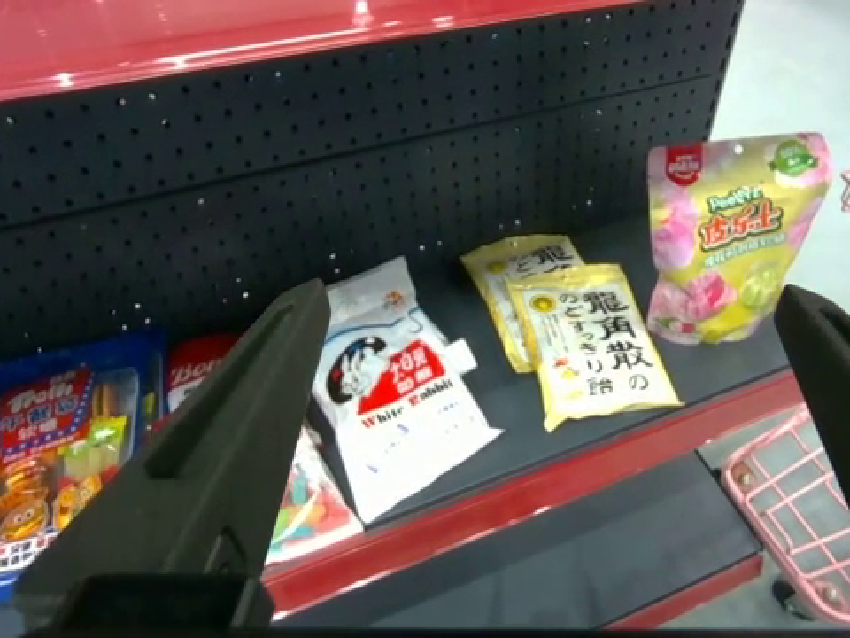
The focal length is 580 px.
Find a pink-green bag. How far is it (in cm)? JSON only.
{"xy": [737, 240], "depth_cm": 53.9}
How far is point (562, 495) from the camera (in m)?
0.531
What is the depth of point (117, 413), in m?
0.506
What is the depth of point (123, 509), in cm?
7.3
